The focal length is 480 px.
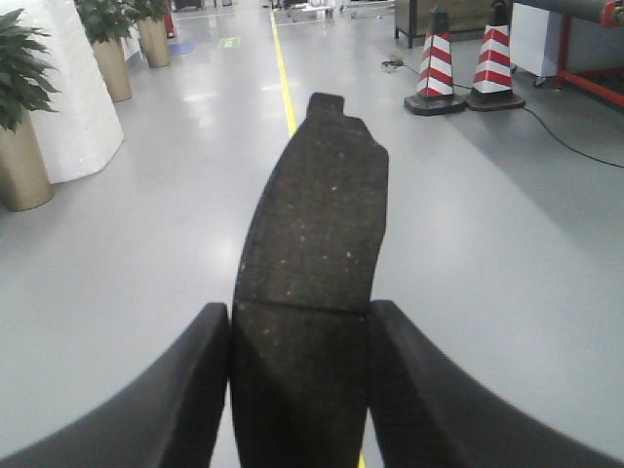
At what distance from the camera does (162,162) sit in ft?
9.634

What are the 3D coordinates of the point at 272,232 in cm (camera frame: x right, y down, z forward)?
(-0.7, 0.5, 12.6)

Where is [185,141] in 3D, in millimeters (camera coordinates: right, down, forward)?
(-764, -474, 3215)

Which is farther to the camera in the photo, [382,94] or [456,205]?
[382,94]

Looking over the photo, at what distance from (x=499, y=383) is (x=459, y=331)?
8.38 inches

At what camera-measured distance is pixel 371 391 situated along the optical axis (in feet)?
0.375

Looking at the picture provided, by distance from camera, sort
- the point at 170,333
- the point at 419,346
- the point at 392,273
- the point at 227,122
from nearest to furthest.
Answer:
the point at 419,346 → the point at 170,333 → the point at 392,273 → the point at 227,122

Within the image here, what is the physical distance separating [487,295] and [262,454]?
5.455ft

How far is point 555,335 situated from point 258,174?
1.649m

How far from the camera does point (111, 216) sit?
7.795 feet

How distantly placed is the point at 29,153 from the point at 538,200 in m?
2.475

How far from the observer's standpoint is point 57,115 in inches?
104.30

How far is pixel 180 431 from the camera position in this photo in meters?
0.077

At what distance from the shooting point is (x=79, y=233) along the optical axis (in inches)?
88.95

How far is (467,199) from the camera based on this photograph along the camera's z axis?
221.0cm

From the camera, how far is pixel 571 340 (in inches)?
56.27

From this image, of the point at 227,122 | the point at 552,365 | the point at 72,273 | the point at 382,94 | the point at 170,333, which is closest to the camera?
the point at 552,365

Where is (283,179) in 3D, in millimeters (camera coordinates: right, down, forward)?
(-5, -9, 136)

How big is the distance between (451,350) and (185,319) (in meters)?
0.872

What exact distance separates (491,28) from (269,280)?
3.420 meters

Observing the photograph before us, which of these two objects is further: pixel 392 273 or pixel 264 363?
pixel 392 273

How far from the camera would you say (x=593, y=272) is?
1.689 m

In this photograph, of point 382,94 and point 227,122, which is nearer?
point 227,122
